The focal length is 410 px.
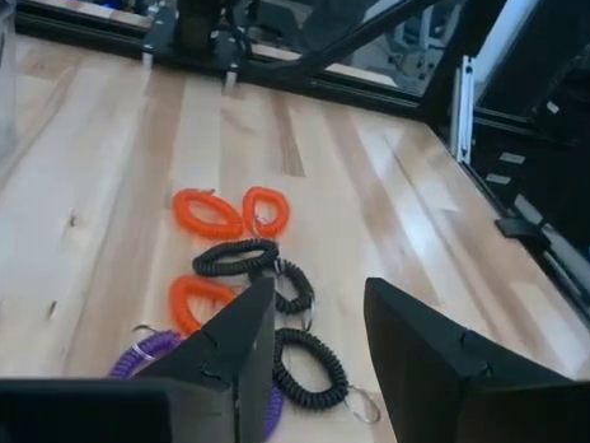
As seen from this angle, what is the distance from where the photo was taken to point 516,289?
385mm

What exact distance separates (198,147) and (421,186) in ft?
0.86

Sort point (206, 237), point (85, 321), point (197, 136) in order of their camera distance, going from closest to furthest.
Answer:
point (85, 321)
point (206, 237)
point (197, 136)

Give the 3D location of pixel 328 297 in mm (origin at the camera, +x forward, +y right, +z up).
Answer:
(309, 25, -57)

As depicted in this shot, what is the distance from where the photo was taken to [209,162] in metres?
0.40

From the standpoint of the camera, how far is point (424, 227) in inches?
16.66

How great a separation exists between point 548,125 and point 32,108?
0.77m

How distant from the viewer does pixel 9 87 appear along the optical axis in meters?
0.31

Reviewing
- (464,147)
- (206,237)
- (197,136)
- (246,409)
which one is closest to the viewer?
(246,409)

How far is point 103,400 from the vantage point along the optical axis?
0.04 metres

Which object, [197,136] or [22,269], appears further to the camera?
[197,136]

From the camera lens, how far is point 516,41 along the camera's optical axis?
2.84m

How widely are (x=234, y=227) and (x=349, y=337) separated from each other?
12.2 centimetres

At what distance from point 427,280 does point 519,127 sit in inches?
19.26

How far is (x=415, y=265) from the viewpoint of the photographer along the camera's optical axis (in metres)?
0.37

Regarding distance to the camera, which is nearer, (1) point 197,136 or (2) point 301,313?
(2) point 301,313

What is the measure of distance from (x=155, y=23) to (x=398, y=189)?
0.40 m

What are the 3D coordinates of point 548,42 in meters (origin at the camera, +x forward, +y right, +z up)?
(2.531, 1.540, 1.085)

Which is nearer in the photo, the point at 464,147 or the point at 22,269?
the point at 22,269

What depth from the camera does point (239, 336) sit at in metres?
0.07

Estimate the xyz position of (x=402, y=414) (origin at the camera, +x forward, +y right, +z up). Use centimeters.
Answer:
(8.2, 2.1, -3.9)

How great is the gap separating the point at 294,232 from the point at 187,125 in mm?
186

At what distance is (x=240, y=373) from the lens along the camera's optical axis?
61 mm
